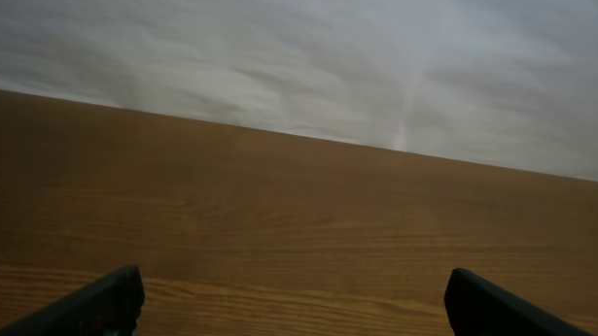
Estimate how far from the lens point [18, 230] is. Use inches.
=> 12.2 in
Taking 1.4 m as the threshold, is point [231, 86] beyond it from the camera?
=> no
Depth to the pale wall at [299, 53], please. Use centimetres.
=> 57.5 cm
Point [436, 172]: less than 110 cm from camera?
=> yes
